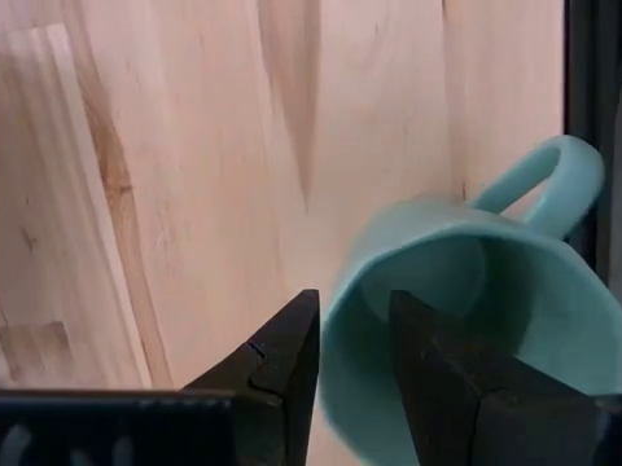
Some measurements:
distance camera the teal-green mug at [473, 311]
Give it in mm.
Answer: 208 mm.
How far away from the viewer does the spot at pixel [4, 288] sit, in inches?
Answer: 9.5 in.
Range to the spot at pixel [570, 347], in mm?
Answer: 129 mm.
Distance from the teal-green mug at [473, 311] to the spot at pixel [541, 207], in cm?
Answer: 10.1 cm.
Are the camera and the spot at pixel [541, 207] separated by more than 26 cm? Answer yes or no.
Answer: No.
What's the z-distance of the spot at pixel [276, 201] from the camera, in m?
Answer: 0.212 m.
